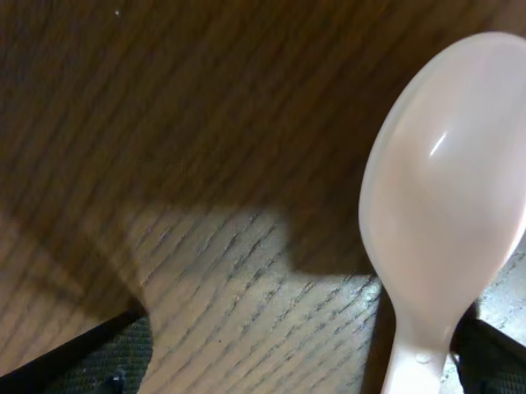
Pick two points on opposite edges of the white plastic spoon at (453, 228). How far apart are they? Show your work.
Physical size ~ 3.3 cm
Edge pixels: (360, 202), (514, 246)
Size in pixels = sqrt((514 - 360)**2 + (246 - 202)**2) = 160 px
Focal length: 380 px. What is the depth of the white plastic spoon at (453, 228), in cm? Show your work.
Depth = focal length * physical size / size in pixels = 380 * 3.3 / 160 = 7.8 cm
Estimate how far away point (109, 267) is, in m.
0.087
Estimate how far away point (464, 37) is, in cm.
6.6
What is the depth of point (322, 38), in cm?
6.7
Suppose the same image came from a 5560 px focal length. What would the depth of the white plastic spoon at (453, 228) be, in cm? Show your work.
Depth = focal length * physical size / size in pixels = 5560 * 3.3 / 160 = 114.7 cm
